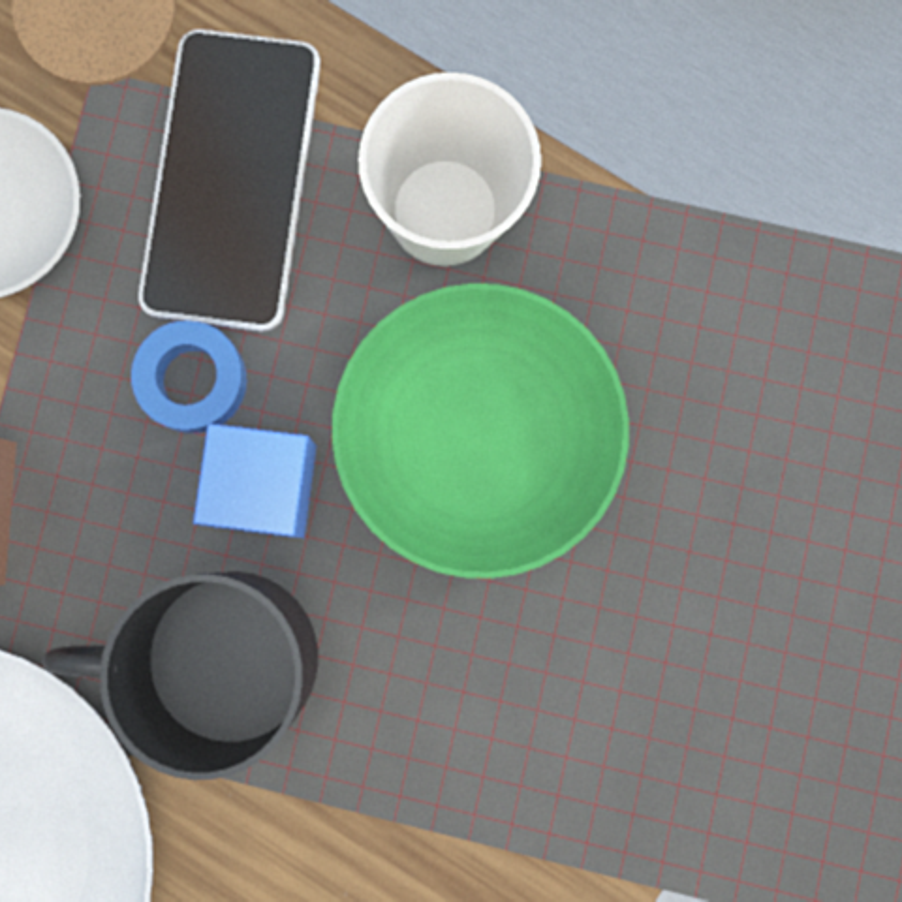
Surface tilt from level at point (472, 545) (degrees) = 41
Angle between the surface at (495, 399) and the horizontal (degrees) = 0
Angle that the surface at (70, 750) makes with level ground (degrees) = 21
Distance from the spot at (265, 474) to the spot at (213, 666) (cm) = 11.0
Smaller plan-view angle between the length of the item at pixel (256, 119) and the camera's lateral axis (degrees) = 83
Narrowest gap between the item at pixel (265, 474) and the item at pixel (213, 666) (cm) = 2.1
